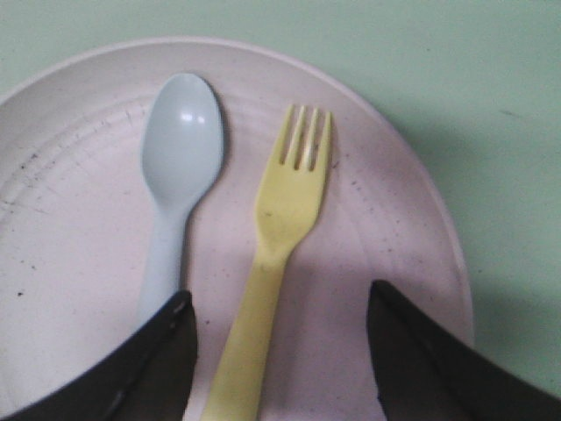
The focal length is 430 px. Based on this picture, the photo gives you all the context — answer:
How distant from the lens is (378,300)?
4.04 inches

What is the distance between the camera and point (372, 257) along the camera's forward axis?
17.6 cm

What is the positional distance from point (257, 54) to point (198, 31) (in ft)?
0.145

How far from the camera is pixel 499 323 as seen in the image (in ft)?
0.561

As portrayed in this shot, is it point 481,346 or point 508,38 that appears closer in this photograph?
point 481,346

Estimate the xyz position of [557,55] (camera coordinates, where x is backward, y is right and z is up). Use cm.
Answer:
(-19.3, 12.5, 6.4)

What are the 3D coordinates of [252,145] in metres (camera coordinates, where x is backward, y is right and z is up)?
(-0.185, -0.011, 0.024)

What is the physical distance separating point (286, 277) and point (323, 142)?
0.185 ft

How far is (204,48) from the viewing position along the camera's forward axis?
0.565 feet

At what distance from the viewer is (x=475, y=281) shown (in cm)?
17.5

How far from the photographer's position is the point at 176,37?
0.561 feet

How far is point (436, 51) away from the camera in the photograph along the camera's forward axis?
0.636ft

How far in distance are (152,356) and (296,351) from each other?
0.097 m

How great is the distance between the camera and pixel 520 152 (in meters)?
0.185

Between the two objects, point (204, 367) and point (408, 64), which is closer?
point (204, 367)

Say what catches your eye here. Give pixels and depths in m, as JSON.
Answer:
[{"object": "plate", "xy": [79, 254], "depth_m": 0.174}, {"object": "spoon", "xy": [180, 167], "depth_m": 0.181}, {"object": "fork", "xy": [280, 228], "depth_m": 0.169}]

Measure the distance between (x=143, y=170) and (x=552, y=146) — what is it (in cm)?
17.3
